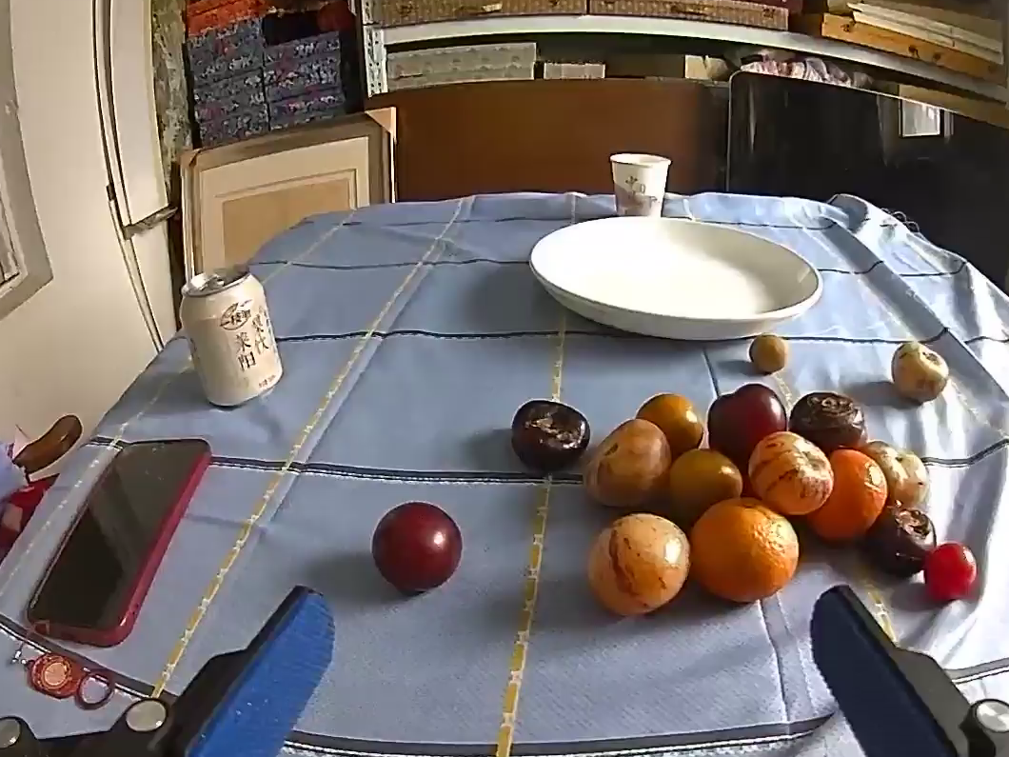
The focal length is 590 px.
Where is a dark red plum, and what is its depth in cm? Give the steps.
Position in the image: (415, 547)
Edges: (398, 505), (435, 588)
Apparent size = √((435 − 398)² + (588 − 505)²) = 91 px
Real size ≈ 3.9 cm
Depth = focal length × real size ÷ apparent size = 590 × 3.9 ÷ 91 = 25.3 cm
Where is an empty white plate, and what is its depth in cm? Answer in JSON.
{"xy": [677, 277], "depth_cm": 53.9}
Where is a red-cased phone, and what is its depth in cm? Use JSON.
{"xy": [123, 537], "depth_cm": 25.9}
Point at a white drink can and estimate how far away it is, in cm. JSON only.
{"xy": [232, 339], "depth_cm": 35.0}
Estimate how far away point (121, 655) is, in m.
0.205
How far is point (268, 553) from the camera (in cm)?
26.8
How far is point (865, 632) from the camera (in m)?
0.087
